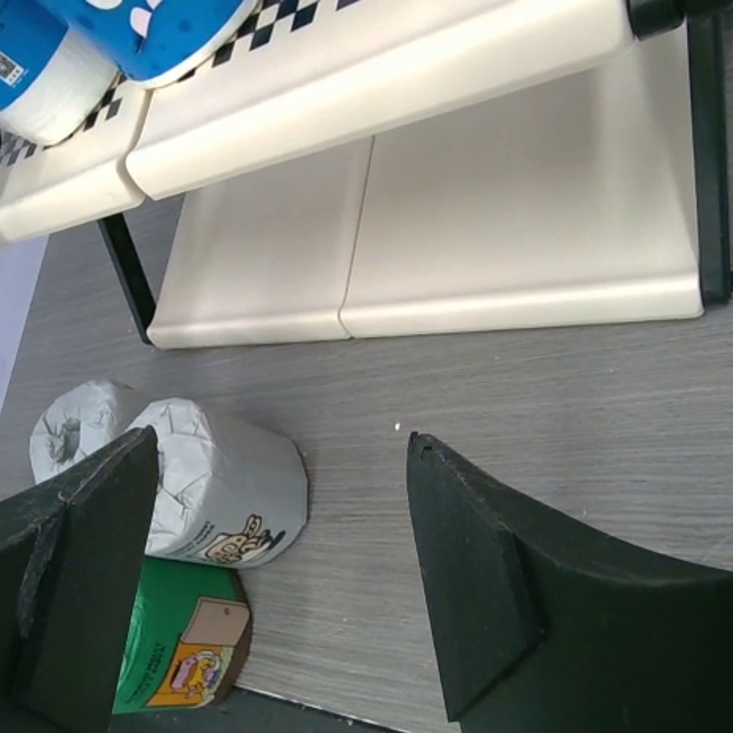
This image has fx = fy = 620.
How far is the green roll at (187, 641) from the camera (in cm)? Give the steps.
Real size ≈ 9.1 cm
Edge pixels: (174, 707), (203, 567)
Size in the image = √((203 - 174)² + (707 - 567)²) = 143 px
Distance = focal length × real size / size in the image = 620 × 9.1 / 143 = 39.5 cm
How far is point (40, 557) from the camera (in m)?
0.082
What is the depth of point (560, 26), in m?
0.184
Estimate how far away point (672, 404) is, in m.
0.333
